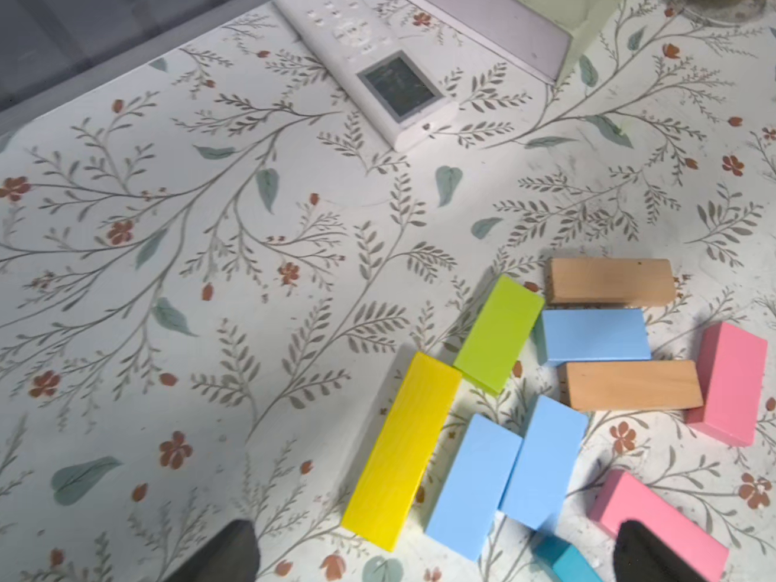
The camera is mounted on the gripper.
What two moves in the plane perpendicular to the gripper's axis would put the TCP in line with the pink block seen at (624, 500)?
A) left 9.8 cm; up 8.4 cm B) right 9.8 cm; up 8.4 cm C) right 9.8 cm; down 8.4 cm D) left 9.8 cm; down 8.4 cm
C) right 9.8 cm; down 8.4 cm
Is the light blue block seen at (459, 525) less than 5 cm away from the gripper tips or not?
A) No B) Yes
A) No
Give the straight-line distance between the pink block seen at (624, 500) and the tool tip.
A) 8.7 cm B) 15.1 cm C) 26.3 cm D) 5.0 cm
B) 15.1 cm
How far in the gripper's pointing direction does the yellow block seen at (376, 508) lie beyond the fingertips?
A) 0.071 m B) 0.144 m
A) 0.071 m
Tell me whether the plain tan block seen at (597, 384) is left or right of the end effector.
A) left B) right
B) right
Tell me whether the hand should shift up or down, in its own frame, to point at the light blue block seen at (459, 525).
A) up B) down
B) down
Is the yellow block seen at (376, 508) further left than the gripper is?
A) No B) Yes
B) Yes
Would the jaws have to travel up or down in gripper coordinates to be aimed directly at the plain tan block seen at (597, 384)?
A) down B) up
A) down
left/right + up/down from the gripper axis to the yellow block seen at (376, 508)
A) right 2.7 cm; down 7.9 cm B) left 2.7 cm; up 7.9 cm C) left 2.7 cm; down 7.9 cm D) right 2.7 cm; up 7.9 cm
C) left 2.7 cm; down 7.9 cm
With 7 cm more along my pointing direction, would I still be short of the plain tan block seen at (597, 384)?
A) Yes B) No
A) Yes
